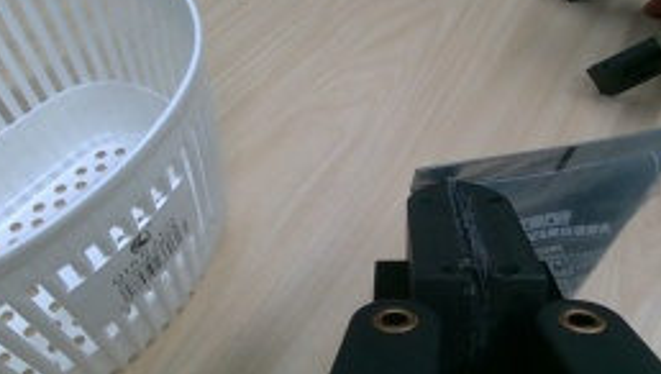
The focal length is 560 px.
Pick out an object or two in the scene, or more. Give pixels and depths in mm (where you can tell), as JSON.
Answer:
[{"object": "basket", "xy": [26, 170], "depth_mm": 261}, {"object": "packet", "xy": [580, 203]}]

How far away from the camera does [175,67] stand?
0.775 ft

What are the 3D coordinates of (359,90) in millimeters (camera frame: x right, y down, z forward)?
(17, -54, 313)

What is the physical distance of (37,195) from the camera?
0.26 meters

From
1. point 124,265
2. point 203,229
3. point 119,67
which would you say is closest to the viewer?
point 124,265

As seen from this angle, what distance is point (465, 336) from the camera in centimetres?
8.0

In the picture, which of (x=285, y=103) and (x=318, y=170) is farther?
(x=285, y=103)

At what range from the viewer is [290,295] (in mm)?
239

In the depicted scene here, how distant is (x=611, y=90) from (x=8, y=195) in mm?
310

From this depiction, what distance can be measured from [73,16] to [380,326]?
0.718 ft

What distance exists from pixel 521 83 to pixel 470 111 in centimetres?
4.3

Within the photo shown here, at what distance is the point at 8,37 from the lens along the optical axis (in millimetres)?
233

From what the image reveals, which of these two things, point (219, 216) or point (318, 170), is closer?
point (219, 216)

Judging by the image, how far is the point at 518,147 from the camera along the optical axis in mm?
291

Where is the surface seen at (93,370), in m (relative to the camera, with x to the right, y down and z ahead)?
(-0.080, 0.063, 0.200)

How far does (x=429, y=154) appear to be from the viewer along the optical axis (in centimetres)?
28.6

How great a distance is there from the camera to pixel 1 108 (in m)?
0.25

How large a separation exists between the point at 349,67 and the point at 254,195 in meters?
0.10
